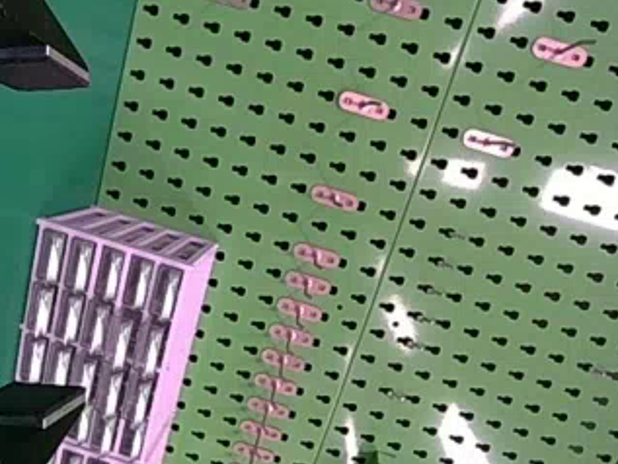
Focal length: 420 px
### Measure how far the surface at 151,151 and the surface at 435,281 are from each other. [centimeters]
around 51.5 centimetres

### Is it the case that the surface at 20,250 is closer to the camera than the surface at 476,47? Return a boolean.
true

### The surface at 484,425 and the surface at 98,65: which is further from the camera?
the surface at 484,425

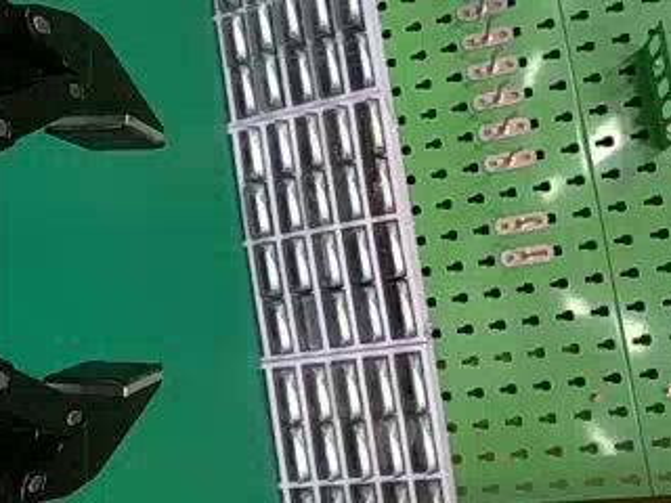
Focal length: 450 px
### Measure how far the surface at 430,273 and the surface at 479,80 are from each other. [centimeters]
around 31.5 centimetres

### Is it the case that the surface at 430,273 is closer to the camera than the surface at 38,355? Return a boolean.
false

